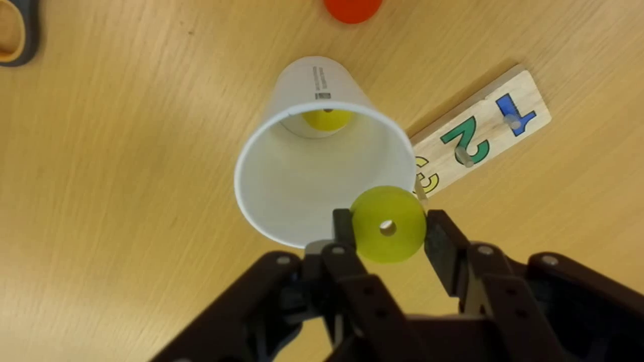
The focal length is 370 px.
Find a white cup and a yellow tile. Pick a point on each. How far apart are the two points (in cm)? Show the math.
White cup: at (307, 181), depth ≈ 23.8 cm
Yellow tile: at (389, 246), depth ≈ 16.6 cm
Gap in the image plane ≈ 5.0 cm
Depth gap = 23.8 - 16.6 = 7.2 cm
Distance = √(gap in the image plane² + depth gap²) = √(5.0² + 7.2²) = 8.8 cm
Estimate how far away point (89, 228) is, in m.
0.33
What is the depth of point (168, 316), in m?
0.42
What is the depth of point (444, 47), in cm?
25.3
